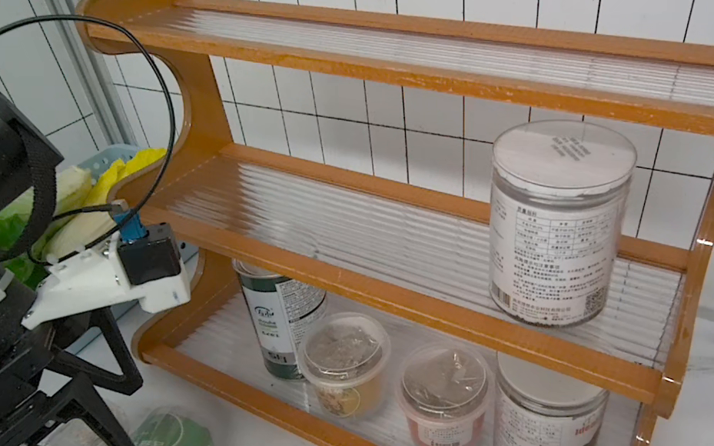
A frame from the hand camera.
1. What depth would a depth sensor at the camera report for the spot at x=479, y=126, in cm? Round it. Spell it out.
sixty centimetres
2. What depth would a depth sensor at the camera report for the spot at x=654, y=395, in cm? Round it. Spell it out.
twenty-six centimetres
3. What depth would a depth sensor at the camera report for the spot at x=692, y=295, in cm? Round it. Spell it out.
twenty-nine centimetres
